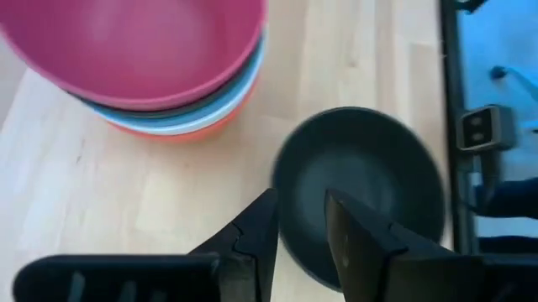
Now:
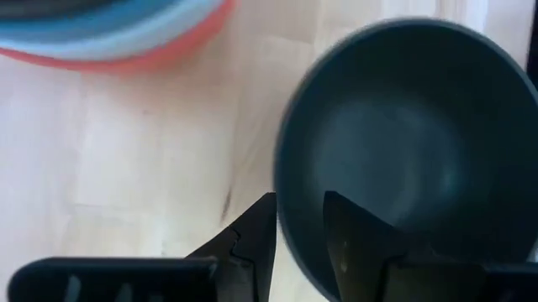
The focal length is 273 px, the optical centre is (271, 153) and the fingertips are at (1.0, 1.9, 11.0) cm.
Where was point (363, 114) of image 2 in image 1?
[327, 165]
